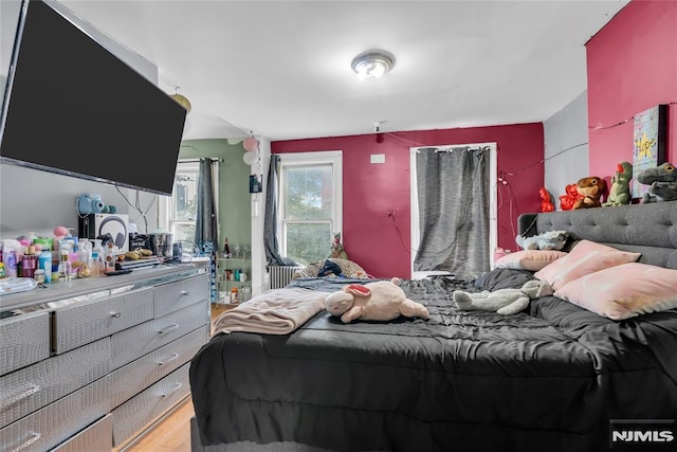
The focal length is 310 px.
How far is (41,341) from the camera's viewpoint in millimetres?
1208

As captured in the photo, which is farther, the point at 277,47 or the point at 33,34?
the point at 277,47

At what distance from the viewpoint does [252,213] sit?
174 inches

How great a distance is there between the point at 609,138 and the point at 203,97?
131 inches

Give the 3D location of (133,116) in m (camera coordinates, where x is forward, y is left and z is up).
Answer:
(2.02, 1.34, 0.71)

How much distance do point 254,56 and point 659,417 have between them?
2.87 meters

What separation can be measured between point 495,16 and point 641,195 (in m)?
1.34

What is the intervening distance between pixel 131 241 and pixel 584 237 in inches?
120

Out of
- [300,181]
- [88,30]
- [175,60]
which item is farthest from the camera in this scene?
[300,181]

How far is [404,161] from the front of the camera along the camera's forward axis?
4203mm

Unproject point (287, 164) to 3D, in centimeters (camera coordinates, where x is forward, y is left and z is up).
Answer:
(458, 76, 91)

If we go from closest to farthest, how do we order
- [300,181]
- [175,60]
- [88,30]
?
[88,30], [175,60], [300,181]

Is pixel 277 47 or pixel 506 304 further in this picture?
pixel 277 47

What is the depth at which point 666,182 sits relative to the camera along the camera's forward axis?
1.44m

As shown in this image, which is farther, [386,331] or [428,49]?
[428,49]

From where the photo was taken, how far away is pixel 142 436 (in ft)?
5.62

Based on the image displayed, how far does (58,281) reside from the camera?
1.50 m

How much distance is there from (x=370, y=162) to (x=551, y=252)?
8.75 ft

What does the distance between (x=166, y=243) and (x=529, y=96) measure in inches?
141

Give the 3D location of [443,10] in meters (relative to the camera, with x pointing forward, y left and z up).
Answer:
(1.84, -0.63, 1.28)

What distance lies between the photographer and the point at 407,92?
2949 millimetres

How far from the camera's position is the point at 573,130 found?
10.2 feet

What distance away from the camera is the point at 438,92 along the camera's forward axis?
2.95 metres
